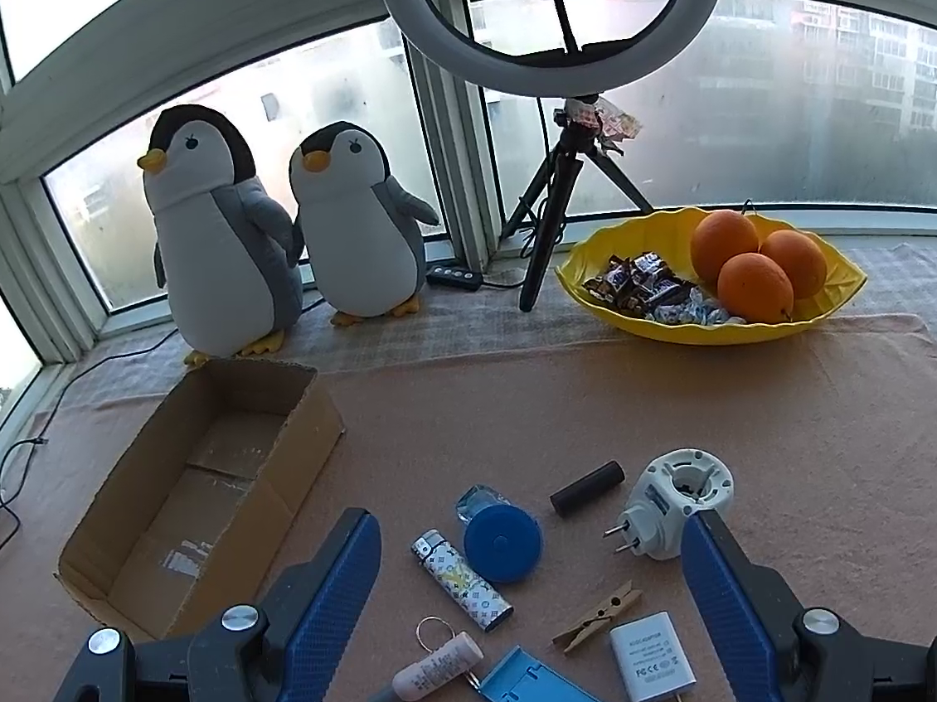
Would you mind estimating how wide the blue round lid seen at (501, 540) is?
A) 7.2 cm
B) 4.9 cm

B

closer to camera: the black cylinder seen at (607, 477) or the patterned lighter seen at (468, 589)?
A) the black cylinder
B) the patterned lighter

B

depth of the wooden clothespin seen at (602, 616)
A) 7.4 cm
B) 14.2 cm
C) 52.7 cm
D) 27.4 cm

D

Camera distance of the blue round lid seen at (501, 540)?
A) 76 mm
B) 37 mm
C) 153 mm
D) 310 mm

D

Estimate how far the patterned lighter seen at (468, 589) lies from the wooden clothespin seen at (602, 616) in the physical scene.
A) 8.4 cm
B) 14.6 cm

A

